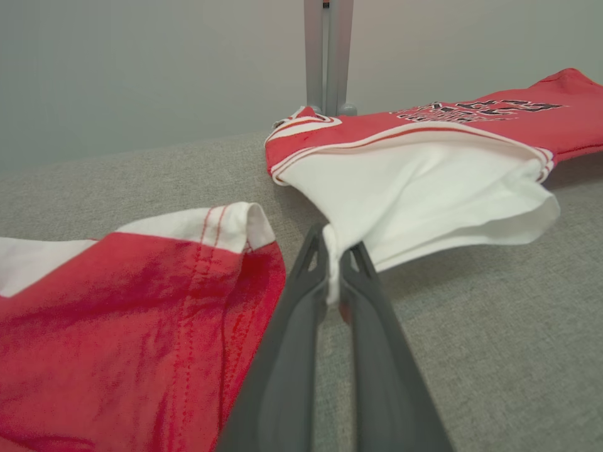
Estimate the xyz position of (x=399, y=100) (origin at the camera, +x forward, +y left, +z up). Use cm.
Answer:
(61.8, -20.5, 26.4)

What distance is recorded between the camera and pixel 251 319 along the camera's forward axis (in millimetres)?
140

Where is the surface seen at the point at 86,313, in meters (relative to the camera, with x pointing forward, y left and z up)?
(0.114, 0.077, -0.032)

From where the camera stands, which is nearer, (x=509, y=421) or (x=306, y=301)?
(x=306, y=301)

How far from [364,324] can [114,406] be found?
9.2 cm

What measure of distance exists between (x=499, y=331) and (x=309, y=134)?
16.7cm

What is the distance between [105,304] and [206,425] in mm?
57

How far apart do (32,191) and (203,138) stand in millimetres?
365

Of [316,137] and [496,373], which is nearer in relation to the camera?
[496,373]

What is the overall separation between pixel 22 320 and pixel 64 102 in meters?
0.512

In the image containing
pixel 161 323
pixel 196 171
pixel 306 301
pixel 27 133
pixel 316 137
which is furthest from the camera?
pixel 27 133

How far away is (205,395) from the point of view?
0.385 feet

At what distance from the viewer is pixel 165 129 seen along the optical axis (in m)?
0.549

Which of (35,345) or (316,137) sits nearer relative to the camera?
(35,345)

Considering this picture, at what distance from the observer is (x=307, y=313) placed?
73 mm

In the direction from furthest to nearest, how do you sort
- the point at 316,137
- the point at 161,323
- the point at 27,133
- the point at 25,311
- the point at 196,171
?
the point at 27,133 → the point at 196,171 → the point at 316,137 → the point at 161,323 → the point at 25,311

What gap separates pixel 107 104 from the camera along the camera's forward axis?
1.626 ft

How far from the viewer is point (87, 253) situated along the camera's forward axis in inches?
4.46

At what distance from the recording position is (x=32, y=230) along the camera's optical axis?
0.205 meters

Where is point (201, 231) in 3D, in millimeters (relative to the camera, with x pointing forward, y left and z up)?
(119, 37, -2)

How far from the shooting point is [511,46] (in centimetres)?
59.1

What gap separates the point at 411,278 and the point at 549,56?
2.662 ft

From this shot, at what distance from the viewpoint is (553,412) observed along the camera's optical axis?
111mm
